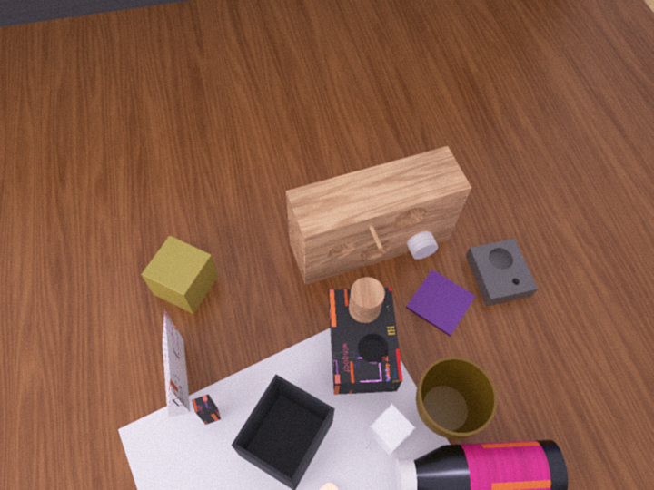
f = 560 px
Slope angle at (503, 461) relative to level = 13 degrees
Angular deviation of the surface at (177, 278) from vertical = 90 degrees
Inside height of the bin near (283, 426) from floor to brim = 6 cm
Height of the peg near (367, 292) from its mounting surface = 4 cm
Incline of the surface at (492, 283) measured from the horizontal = 0 degrees
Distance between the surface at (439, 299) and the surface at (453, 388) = 10 cm
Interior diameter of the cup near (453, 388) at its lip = 6 cm
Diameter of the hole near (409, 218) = 4 cm
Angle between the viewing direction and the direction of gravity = 29 degrees
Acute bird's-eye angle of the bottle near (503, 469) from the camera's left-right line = 3 degrees
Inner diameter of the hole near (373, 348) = 3 cm
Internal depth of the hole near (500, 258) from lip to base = 1 cm
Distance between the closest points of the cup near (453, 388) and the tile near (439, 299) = 5 cm
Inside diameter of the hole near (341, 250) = 3 cm
